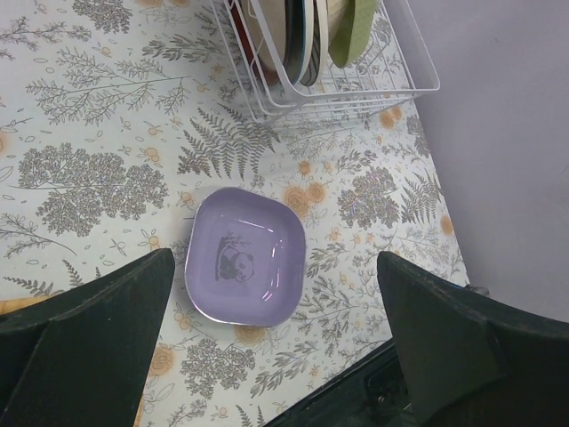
Operator: Locate the rack at (x=394, y=71) first; is the dish at (x=245, y=260) on its left or right side in the image?
Robot: left
Operator: Using the rack at (x=394, y=71) as the baseline, is the dish at (x=245, y=260) closer to the camera or farther from it?
Robot: closer
Operator: Is the dish at (x=245, y=260) under 7 cm wide? (yes/no)
Robot: no
